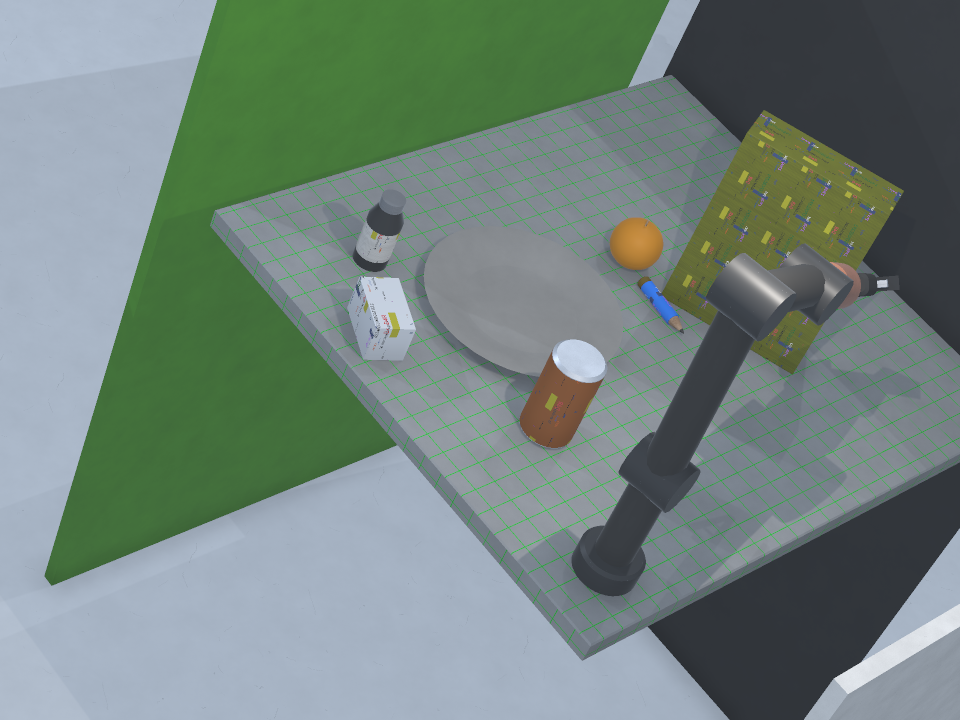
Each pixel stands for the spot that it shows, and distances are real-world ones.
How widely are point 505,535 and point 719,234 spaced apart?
1.710ft

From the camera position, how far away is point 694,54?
3.11m

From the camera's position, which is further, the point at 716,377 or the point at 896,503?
the point at 896,503

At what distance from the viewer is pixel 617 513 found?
2365mm

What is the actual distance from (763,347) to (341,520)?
0.95m

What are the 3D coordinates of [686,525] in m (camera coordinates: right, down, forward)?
(0.237, 0.190, 2.532)

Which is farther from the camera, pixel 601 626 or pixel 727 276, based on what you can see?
pixel 601 626

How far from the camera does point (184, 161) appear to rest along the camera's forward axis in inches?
104.65

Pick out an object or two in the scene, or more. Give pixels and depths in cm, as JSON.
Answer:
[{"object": "box", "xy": [381, 318], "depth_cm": 252.6}, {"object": "marker", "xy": [660, 303], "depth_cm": 276.9}]

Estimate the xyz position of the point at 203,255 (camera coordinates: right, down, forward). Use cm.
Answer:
(-35.6, -13.4, 283.7)

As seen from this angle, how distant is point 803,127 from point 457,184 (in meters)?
0.51

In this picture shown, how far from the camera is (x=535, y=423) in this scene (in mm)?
2526

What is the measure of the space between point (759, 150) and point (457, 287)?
39.8cm

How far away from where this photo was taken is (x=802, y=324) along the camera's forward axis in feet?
8.96

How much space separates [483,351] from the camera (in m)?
2.60

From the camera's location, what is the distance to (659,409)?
2655 mm

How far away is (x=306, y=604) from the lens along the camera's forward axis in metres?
3.34

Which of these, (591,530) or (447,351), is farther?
(447,351)
